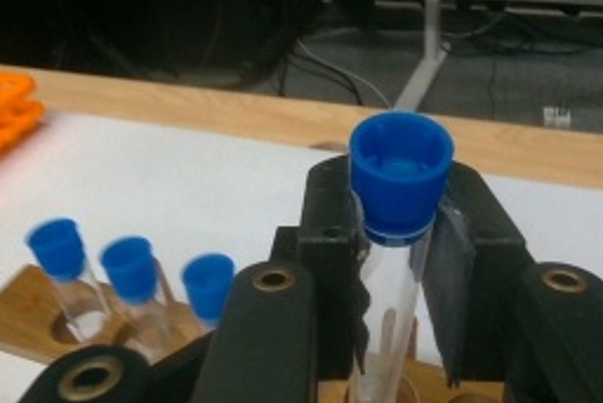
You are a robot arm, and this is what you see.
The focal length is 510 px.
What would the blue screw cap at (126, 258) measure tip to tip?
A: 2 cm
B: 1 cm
A
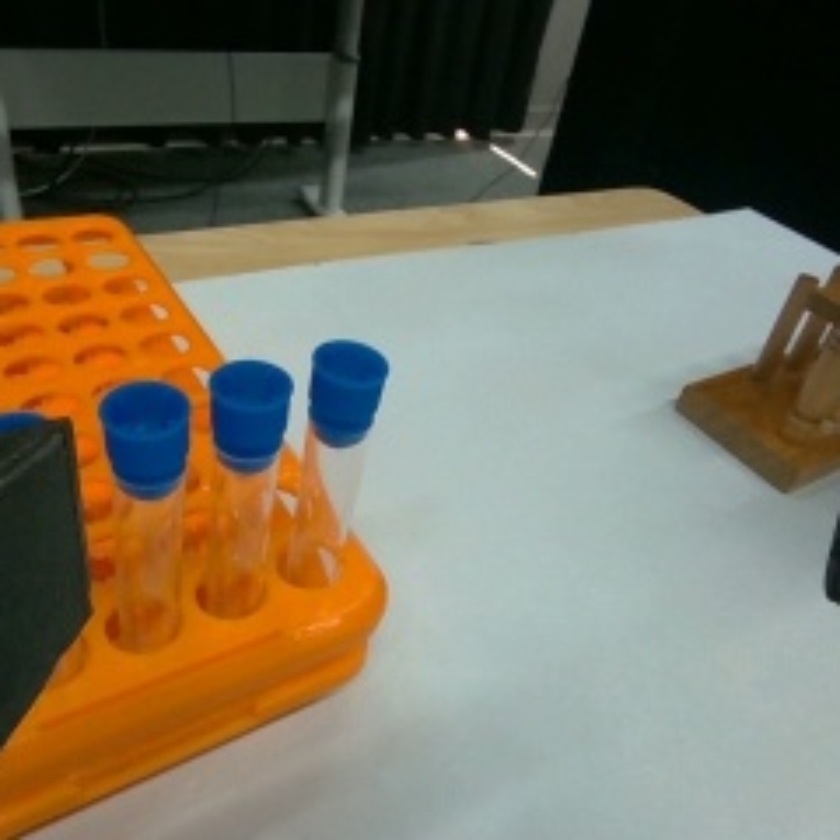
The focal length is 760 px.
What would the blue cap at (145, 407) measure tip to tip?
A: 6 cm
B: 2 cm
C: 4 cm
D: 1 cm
B
